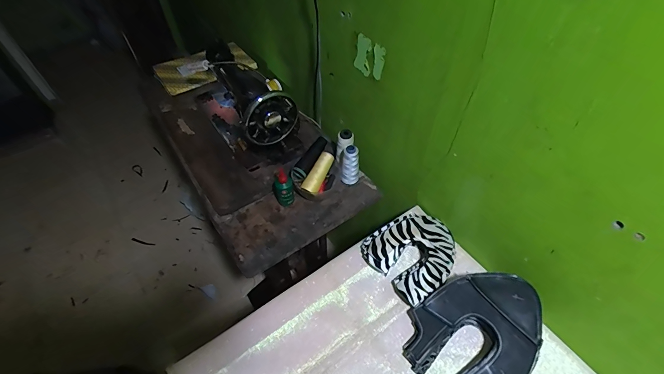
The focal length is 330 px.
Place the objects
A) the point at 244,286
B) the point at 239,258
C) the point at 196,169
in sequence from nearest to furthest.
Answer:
the point at 239,258
the point at 196,169
the point at 244,286

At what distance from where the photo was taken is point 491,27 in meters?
0.470

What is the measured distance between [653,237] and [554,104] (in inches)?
8.12

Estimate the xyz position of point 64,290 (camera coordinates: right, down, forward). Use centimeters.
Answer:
(-120.6, 46.5, 150.0)

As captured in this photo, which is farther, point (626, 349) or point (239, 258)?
point (239, 258)

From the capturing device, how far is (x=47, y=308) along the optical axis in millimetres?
1507

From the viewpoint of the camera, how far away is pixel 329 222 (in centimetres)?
80.9

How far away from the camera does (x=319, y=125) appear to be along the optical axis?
1.041m

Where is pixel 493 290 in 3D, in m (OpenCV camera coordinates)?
(0.289, 0.185, 0.597)

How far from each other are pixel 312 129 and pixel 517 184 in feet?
2.039

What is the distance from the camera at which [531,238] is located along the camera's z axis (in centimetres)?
57.8

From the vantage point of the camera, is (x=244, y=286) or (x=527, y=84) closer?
(x=527, y=84)

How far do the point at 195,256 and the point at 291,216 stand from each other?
3.486 ft

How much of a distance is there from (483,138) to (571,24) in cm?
21.4

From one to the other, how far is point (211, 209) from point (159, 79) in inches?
25.95

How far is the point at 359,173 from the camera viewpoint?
889 millimetres

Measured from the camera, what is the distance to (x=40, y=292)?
1527 millimetres

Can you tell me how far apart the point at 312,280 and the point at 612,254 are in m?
0.508

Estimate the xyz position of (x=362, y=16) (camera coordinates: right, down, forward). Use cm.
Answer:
(6.6, -36.5, 71.6)

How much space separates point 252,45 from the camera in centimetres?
126.9

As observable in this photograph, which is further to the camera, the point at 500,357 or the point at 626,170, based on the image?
the point at 500,357

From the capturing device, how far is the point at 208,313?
4.762 ft

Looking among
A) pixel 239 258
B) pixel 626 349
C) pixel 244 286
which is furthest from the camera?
pixel 244 286
